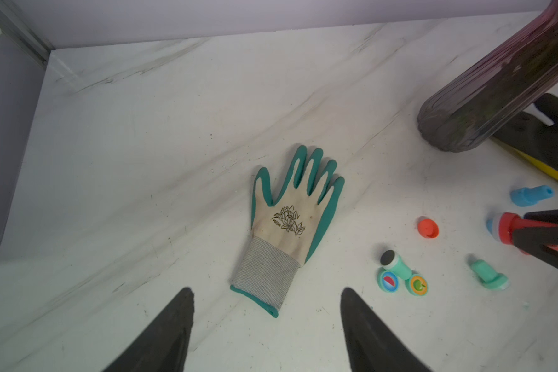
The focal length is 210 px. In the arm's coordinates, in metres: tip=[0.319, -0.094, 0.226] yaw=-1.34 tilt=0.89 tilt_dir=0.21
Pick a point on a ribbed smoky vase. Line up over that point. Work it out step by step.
Ribbed smoky vase: at (496, 85)
Spot straight below the gripper: (266, 288)
Gap right in the image: about 0.285 m
Gap up in the image: about 0.213 m
Image right, in the arm's axes = (cos(yaw), sin(yaw)) = (cos(-1.34), sin(-1.34)) = (0.229, -0.973)
Image up, in the arm's axes = (-sin(yaw), cos(yaw)) = (0.973, 0.229)
Move = gap right * image right + gap up * image up = 0.285 * (0.229, -0.973) + 0.213 * (0.973, 0.229) = (0.273, -0.229) m
Goal = tip + move = (0.319, -0.094) + (0.273, -0.229) = (0.592, -0.323) m
Distance to move = sqrt(0.273^2 + (-0.229)^2) = 0.356 m
Lined up before the move (within 0.02 m)? 0.356 >= 0.02, so no
